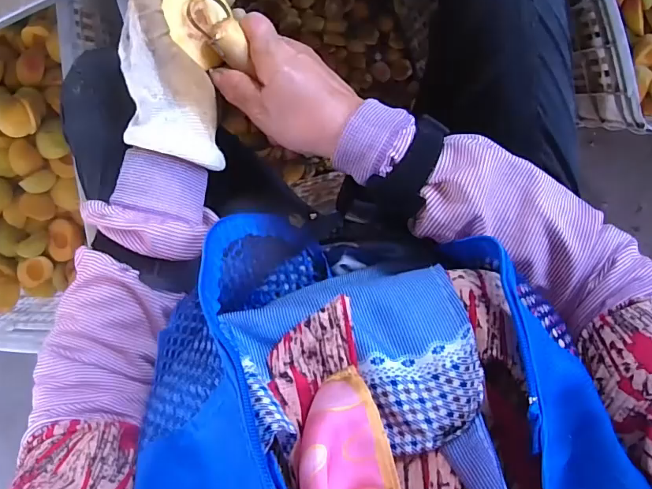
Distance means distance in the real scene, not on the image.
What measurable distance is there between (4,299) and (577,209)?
0.804 metres

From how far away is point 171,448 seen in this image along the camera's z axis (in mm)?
199

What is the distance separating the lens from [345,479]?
17.6cm

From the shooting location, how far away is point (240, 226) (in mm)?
323

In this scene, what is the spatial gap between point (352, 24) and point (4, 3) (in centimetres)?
52.3

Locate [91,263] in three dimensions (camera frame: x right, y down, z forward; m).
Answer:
(-0.151, 0.015, 0.289)

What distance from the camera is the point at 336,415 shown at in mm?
185

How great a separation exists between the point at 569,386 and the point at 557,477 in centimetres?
5.0

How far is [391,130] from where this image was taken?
0.904 ft

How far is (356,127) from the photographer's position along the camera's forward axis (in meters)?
0.278

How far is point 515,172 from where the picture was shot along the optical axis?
278mm

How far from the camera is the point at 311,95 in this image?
0.281 metres

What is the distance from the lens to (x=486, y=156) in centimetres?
28.3

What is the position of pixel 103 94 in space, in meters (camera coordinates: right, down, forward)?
(-0.155, -0.106, 0.305)

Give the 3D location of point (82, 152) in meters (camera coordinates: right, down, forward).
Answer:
(-0.184, -0.069, 0.331)
